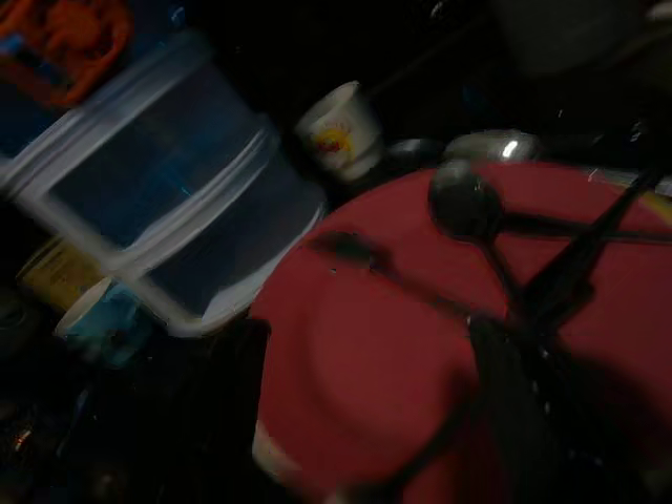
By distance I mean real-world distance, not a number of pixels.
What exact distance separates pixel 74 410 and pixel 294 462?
44.2 centimetres

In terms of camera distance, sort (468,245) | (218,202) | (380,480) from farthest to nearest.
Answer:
1. (218,202)
2. (468,245)
3. (380,480)

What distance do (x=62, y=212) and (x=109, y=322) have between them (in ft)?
0.58

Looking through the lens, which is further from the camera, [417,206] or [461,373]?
[417,206]

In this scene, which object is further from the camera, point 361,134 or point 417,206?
point 361,134

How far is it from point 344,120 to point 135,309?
334 mm

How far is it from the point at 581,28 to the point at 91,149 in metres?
0.43

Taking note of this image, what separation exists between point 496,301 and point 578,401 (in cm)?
14.4

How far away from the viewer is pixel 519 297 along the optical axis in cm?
20.1

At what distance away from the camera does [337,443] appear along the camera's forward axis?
0.621 feet

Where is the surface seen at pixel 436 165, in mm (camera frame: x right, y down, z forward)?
(91, -85, 410)

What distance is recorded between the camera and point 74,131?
0.32m

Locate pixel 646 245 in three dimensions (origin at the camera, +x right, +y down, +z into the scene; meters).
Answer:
(0.141, -0.004, 0.196)

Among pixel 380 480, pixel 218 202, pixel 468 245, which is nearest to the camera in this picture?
pixel 380 480

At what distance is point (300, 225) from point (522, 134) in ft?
0.81

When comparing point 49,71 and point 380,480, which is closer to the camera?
point 380,480

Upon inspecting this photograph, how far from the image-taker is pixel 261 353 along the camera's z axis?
10.5cm

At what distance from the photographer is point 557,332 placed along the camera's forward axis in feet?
0.63

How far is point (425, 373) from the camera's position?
0.669 feet

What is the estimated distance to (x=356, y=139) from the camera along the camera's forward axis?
47.2 centimetres

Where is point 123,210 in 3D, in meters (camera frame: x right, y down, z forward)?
(-0.207, -0.041, 0.399)

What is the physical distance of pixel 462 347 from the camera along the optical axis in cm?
20.4

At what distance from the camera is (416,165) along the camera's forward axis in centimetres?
42.5
